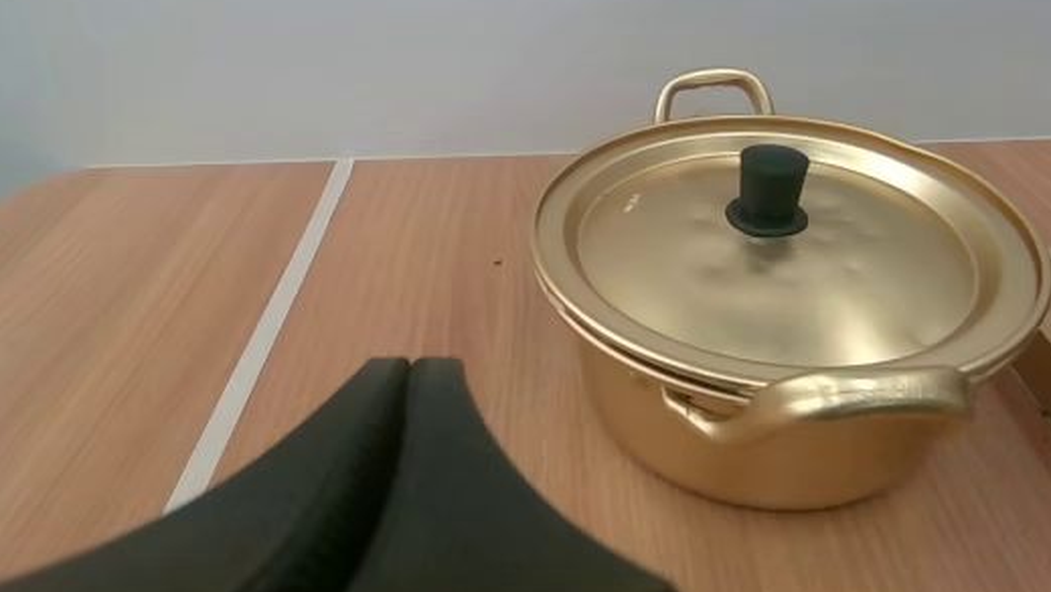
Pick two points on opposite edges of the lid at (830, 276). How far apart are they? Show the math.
Physical span ≈ 16.7 cm
Endpoints: (572, 164), (1010, 354)
Span in the image = sqrt((1010 - 572)^2 + (354 - 164)^2) = 477 px
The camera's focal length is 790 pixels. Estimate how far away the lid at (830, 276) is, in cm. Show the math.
Distance = focal length * physical span / span in the image = 790 * 16.7 / 477 = 27.7 cm
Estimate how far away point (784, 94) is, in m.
0.47
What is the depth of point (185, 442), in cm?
30.5
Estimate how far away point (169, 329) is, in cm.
37.0
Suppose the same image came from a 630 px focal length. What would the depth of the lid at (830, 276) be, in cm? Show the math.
Distance = focal length * physical span / span in the image = 630 * 16.7 / 477 = 22.1 cm
